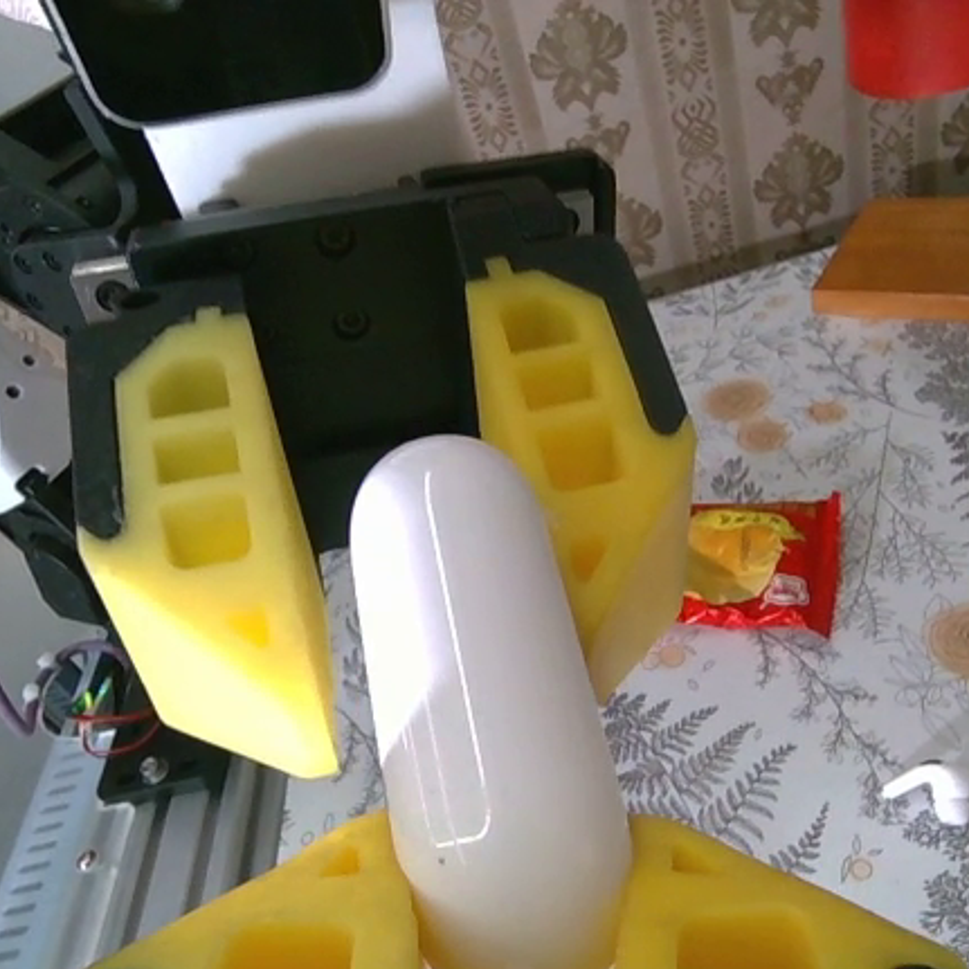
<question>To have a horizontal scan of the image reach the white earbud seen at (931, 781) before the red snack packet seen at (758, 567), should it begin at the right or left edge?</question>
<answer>Right</answer>
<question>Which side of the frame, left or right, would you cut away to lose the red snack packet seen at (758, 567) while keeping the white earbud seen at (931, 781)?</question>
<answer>Left</answer>
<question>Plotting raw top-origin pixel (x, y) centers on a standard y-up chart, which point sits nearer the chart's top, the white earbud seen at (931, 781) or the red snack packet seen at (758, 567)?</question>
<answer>The white earbud</answer>
